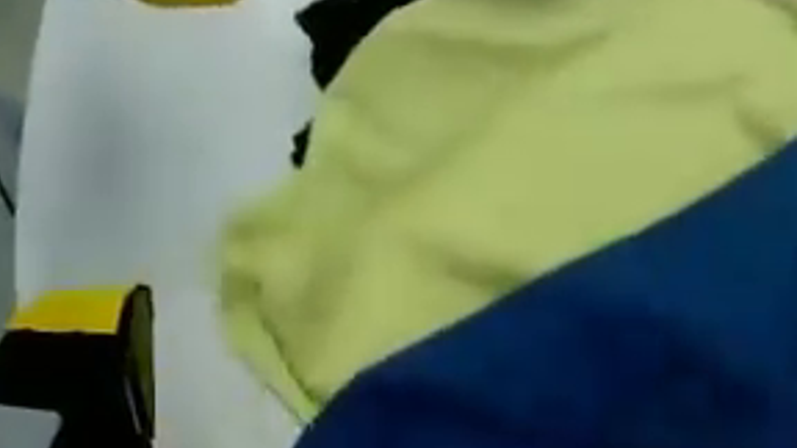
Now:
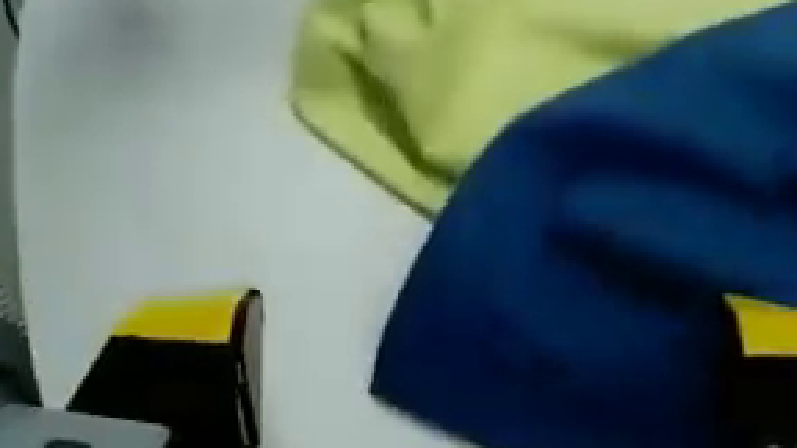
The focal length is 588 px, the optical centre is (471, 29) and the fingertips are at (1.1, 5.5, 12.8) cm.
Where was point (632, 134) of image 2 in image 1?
[460, 399]
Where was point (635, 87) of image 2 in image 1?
[475, 347]
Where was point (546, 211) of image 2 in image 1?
out of view
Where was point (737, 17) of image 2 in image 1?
[610, 244]
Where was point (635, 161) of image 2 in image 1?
[461, 423]
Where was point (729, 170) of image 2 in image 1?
[549, 433]
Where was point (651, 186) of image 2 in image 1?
[475, 444]
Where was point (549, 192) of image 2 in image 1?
[384, 442]
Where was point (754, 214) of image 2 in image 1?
out of view
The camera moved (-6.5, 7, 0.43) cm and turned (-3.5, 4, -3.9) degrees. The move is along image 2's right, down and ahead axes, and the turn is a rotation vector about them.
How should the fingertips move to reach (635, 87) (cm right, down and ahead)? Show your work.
In image 1: (475, 347)
Lens distortion: large, but it has little effect on this depth
Corrected for the turn = (475, 347) rotated by (3.5, -4, 3.9) degrees = (415, 301)
Disparity in x = 415 - 635 = -220 px
Pixels from centre = 415 - 471 = -56 px
Depth = (focal length × move right - pixels from centre × move ahead) / disparity = (588 × (-6.5) - (-56) × 0.43) / (-220) = (-3822 - (-24.08)) / (-220) = -3797.92 / (-220) = 17.3 cm
Right of the camera ≈ 5.0 cm
Down from the camera ≈ 1.8 cm
Offset = (right, down, depth) - fingertips = (5.0, 1.8, 17.3) - (1.1, 5.5, 12.8) = (3.9, -3.7, 4.5) cm
Between the fingers? no
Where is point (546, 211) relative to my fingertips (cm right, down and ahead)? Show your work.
In image 1: out of view, so can't triangulate
Depth by eye ≈ 14.1 cm
Right of the camera ≈ 1.9 cm
Down from the camera ≈ 4.6 cm
Offset = (right, down, depth) - fingertips = (1.9, 4.6, 14.1) - (1.1, 5.5, 12.8) = (0.8, -0.9, 1.3) cm
Between the fingers? maybe
